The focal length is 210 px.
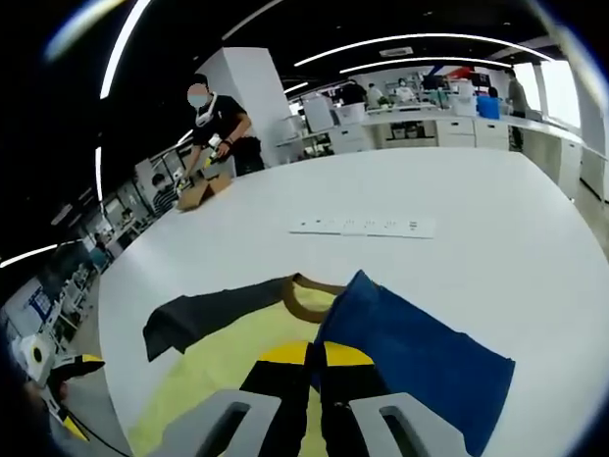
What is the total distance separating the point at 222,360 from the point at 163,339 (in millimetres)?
173

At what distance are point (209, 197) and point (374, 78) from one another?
19.050 ft

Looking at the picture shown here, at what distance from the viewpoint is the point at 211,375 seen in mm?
209

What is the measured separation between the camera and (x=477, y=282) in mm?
193

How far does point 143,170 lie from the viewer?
4315 mm

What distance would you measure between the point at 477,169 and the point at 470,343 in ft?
1.652

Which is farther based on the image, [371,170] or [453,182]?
[371,170]

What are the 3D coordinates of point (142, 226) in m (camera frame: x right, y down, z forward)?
(-4.260, -0.168, 4.273)

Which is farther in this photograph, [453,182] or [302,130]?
[302,130]

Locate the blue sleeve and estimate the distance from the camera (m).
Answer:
[410,355], 0.159 m

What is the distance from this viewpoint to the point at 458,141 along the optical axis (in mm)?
1490

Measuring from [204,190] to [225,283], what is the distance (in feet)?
2.914

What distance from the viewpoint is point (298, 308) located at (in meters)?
0.267

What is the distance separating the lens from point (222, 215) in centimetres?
75.0

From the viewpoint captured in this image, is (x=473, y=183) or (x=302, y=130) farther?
(x=302, y=130)

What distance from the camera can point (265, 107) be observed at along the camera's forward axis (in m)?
2.631

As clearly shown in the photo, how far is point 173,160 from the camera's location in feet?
15.975

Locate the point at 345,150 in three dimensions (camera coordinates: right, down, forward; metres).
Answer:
(0.452, -0.878, 2.186)
